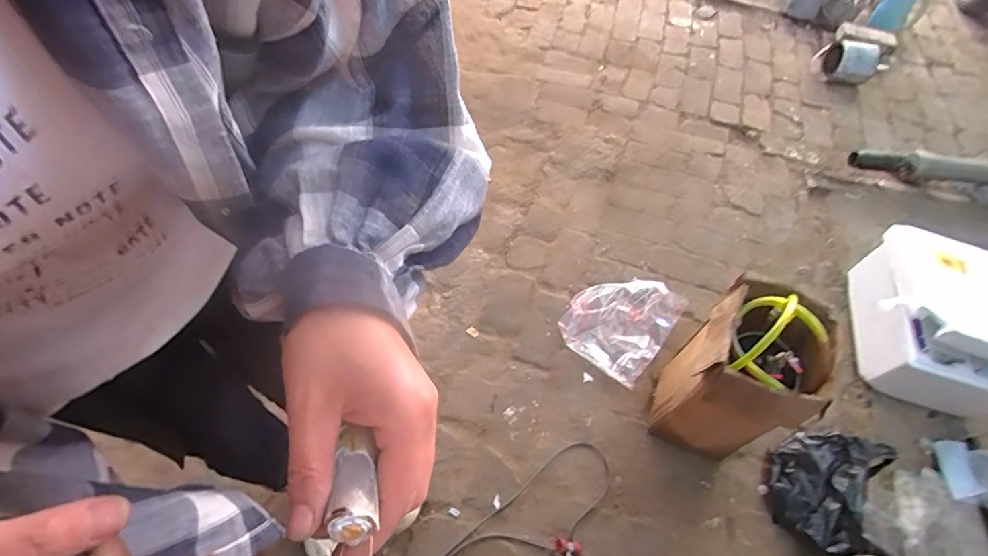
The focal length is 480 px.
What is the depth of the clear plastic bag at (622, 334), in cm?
135.8
